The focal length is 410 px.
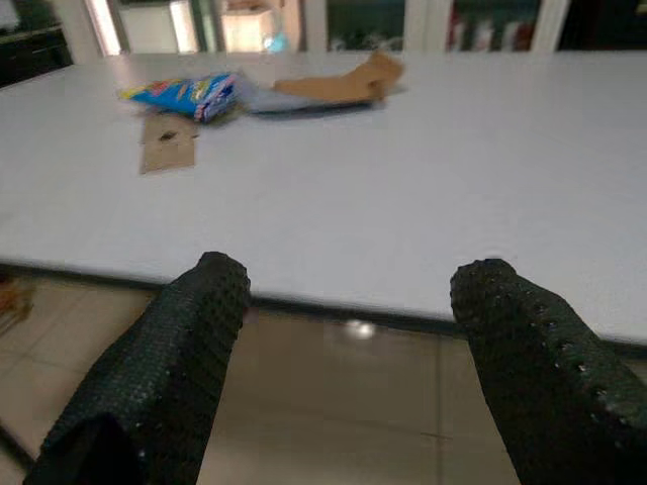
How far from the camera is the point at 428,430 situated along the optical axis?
0.838m

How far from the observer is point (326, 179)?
353 millimetres

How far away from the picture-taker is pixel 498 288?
0.271 feet

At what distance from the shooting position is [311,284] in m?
0.243

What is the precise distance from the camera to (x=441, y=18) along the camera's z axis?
3.548ft

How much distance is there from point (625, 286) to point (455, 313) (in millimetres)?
188

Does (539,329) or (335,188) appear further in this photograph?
(335,188)

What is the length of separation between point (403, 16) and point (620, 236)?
105.4 centimetres

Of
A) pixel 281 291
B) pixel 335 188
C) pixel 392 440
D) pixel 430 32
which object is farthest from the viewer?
pixel 430 32

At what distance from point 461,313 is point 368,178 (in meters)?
0.260

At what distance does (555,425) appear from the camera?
63 mm

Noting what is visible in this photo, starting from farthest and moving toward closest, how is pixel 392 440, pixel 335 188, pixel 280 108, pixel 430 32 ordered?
pixel 430 32 → pixel 392 440 → pixel 280 108 → pixel 335 188

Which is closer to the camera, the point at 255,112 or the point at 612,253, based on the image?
the point at 612,253

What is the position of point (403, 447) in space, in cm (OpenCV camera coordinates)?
(16.7, 41.8, 81.3)

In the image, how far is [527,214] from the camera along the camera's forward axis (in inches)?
11.65

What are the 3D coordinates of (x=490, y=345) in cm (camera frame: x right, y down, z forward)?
(3.6, 2.2, 8.5)

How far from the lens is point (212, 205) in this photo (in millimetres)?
325

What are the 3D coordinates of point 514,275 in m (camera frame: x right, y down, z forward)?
(0.041, 0.008, 0.086)

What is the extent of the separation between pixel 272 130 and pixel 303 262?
238mm

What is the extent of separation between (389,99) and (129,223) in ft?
1.164

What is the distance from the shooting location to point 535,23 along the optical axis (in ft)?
3.485

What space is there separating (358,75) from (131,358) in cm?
57.2
